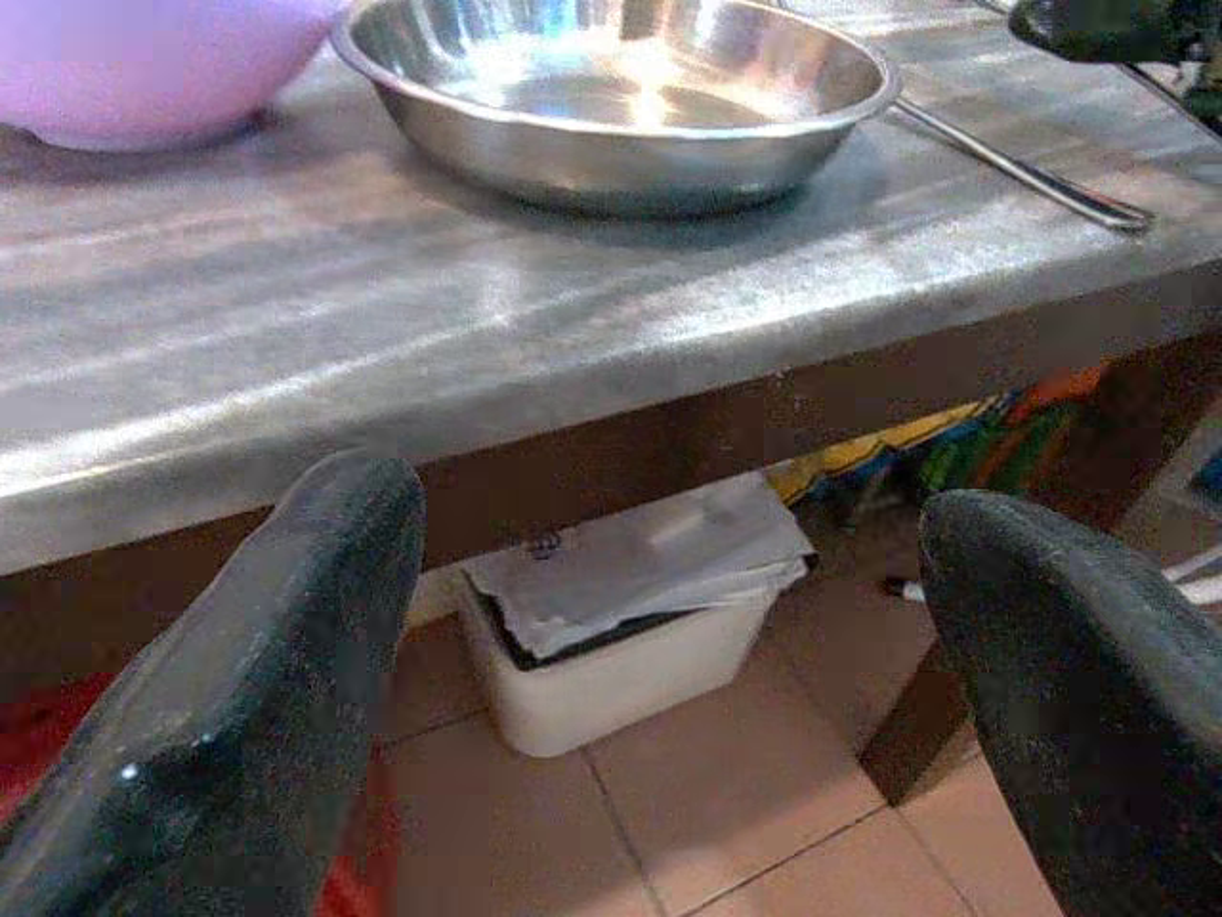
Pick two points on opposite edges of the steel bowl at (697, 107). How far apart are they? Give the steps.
Physical size ≈ 12.8 cm
Endpoints: (386, 107), (884, 107)
Size in pixels = 884 - 386 = 498 px
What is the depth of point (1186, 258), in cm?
24.1
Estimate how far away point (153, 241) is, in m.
0.18
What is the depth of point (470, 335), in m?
0.16
